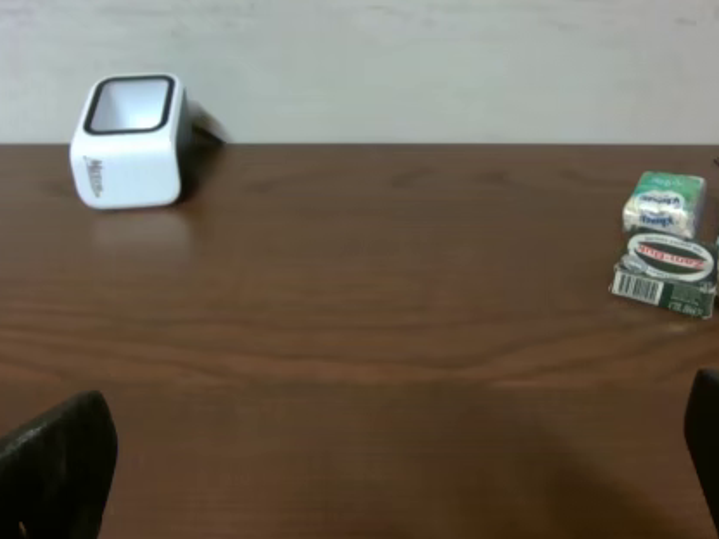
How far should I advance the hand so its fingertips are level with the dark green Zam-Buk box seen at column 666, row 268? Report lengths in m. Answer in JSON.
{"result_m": 0.266}
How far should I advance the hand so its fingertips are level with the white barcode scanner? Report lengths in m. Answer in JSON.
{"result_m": 0.381}
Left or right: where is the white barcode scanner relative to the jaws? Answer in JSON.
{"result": "left"}
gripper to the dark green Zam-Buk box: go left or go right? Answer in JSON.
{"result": "right"}
